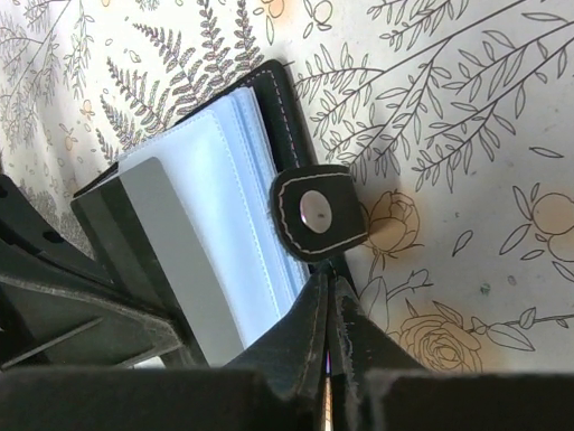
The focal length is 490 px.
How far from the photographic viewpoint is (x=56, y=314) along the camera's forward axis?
214 millimetres

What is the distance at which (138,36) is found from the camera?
0.21 m

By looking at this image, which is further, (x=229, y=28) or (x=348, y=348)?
(x=229, y=28)

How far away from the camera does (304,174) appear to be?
0.13m

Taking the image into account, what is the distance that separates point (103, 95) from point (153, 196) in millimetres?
85

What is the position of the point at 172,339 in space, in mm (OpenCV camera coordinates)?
(-46, 51, 203)

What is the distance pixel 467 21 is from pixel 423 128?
27 mm

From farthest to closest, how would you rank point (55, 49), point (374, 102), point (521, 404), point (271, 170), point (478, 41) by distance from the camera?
1. point (55, 49)
2. point (271, 170)
3. point (374, 102)
4. point (478, 41)
5. point (521, 404)

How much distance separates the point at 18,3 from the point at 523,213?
30.7cm

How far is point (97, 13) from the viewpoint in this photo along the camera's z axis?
234 millimetres

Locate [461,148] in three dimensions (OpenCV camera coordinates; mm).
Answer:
(44, -17, 118)

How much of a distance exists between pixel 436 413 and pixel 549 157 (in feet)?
0.30

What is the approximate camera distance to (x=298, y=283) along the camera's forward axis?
0.16 m

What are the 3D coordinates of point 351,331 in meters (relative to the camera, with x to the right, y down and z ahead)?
(0.013, 0.023, 0.095)

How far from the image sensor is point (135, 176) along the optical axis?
0.19 meters

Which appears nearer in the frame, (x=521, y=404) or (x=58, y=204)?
(x=521, y=404)

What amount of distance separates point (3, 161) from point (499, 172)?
0.35m

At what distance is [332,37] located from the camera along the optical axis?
0.14 meters

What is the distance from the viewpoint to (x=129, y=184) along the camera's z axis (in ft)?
0.63

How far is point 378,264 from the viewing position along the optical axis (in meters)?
0.14

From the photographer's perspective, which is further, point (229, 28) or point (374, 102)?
point (229, 28)

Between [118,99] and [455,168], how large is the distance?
171 millimetres

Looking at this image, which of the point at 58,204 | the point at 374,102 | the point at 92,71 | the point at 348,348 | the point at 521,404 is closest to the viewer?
the point at 521,404
